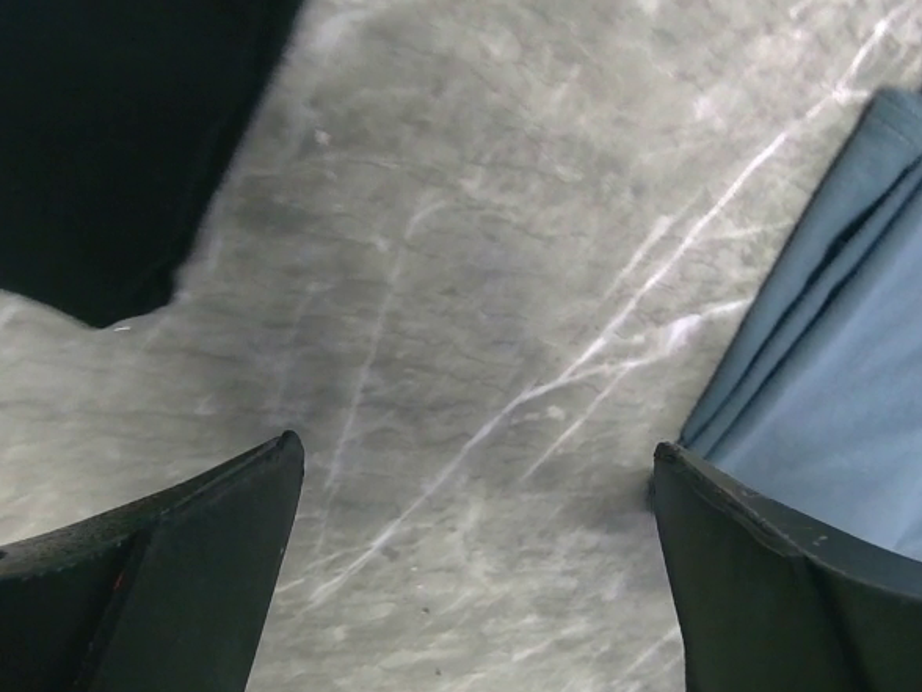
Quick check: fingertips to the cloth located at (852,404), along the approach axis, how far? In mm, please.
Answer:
Approximately 81 mm.
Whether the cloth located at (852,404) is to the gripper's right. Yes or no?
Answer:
Yes.
